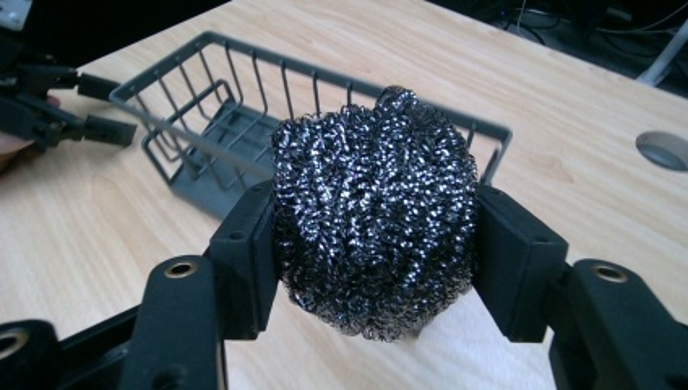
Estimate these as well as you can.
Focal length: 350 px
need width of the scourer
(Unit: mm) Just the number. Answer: 48
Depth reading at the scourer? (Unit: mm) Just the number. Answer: 82
